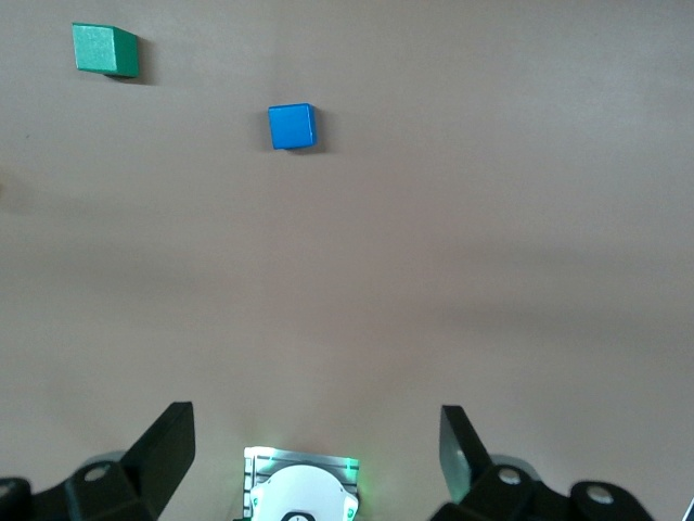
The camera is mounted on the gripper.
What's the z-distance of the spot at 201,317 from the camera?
Approximately 63.7 cm.
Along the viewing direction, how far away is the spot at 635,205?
Approximately 56.5 cm.
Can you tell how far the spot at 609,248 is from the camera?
Approximately 58.4 cm.
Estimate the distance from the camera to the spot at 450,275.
Approximately 60.4 cm.
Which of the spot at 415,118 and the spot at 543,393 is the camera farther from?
The spot at 543,393.
